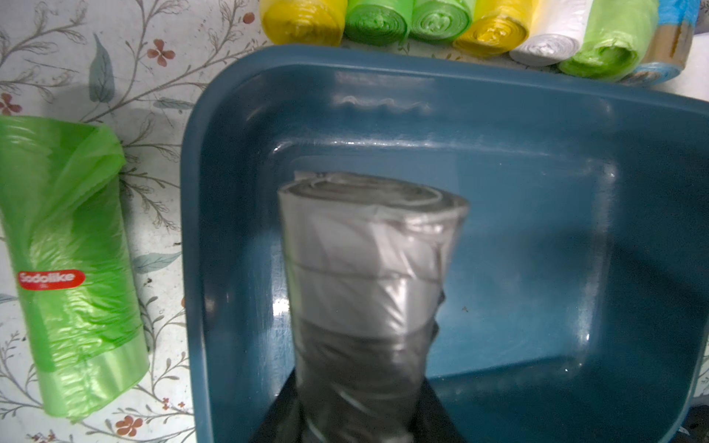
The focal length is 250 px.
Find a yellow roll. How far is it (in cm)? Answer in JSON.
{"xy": [308, 22], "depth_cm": 13.6}
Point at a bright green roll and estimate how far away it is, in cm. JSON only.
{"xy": [621, 20], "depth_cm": 16.7}
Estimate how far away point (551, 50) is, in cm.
17.9
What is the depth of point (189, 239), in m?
0.104
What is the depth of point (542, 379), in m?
0.240
